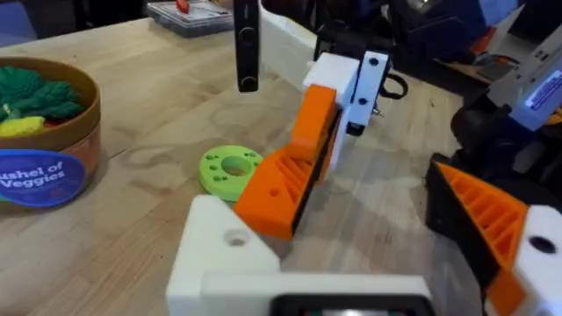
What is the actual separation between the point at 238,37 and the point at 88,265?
0.265 m

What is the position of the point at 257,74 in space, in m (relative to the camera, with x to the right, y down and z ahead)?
(-0.025, -0.104, 0.381)

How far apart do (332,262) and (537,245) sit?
0.203 metres

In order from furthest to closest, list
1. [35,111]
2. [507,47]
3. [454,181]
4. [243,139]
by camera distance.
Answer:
[507,47], [243,139], [35,111], [454,181]

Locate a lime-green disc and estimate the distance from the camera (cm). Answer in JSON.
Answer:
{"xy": [230, 168], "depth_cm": 41.1}

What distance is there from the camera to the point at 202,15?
760mm

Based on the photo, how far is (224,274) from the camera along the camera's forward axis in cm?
10.2

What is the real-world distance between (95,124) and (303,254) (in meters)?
0.245

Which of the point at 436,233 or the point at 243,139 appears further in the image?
the point at 243,139

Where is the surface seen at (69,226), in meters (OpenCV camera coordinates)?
(-0.197, 0.061, 0.301)

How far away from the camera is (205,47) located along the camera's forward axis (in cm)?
70.8

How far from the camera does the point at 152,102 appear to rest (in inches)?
19.46

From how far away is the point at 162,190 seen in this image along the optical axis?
36.2 cm

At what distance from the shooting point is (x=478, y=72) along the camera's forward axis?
1.568 meters

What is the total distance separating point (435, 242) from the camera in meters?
0.403

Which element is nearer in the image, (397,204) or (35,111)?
(35,111)

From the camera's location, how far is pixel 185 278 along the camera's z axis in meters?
0.112

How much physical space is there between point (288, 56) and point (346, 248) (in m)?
0.219
